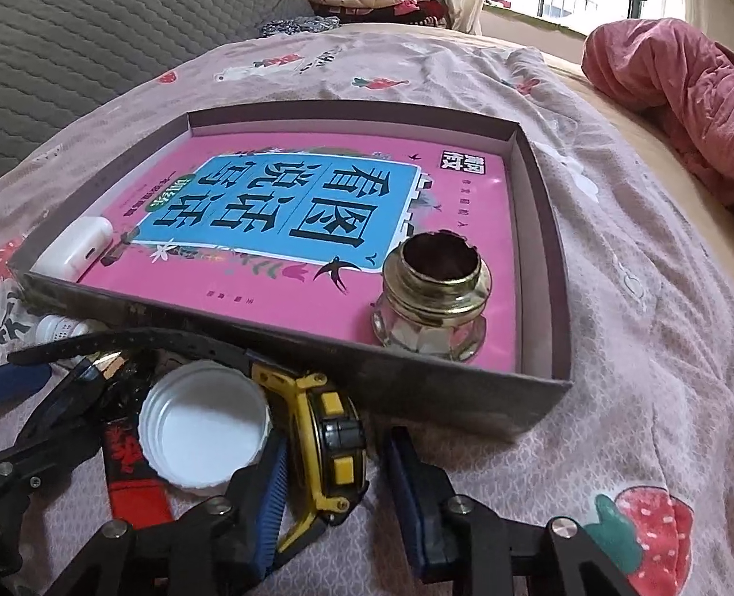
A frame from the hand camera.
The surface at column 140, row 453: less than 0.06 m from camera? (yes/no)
no
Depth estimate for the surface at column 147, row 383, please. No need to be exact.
around 0.12 m
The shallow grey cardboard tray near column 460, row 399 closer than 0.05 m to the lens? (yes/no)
no
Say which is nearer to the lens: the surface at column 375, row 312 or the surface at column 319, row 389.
the surface at column 319, row 389
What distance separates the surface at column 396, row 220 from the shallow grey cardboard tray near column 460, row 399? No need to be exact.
around 0.11 m
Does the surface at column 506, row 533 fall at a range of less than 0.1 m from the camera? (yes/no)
yes
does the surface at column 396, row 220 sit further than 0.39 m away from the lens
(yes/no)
no
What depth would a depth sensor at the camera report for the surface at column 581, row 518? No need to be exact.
around 0.08 m
